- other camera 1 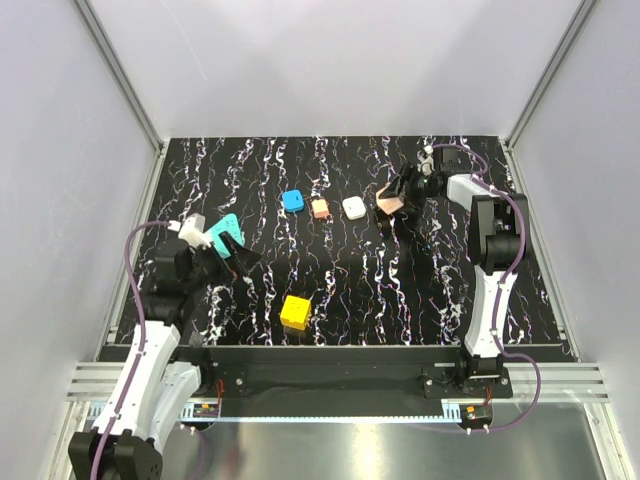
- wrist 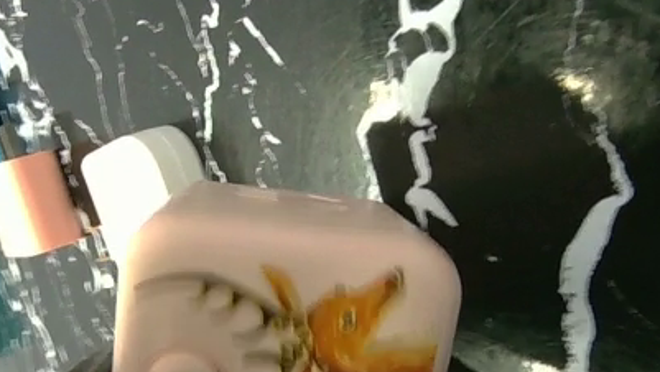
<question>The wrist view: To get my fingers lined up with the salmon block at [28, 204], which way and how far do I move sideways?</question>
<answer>left: 105 mm</answer>
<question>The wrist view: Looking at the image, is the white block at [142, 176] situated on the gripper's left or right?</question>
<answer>left</answer>
